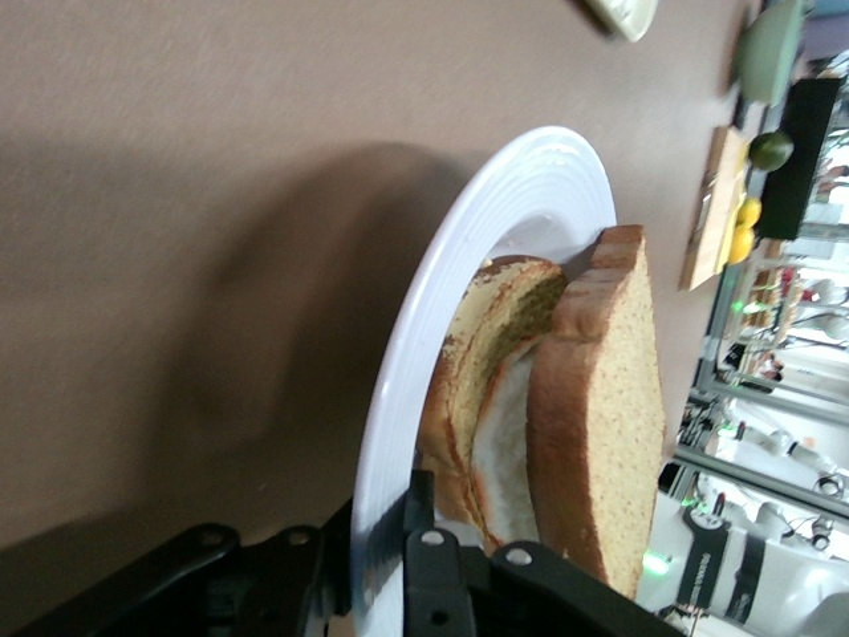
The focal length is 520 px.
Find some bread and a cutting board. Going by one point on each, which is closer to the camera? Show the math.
Bread: pixel (506, 308), depth ≈ 19.2 cm
Cutting board: pixel (723, 186), depth ≈ 79.6 cm
Depths: 19.2 < 79.6
Closer: bread
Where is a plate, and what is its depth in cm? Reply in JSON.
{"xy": [540, 199], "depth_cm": 17.5}
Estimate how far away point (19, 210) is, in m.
0.100
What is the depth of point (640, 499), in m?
0.200
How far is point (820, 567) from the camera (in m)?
0.617
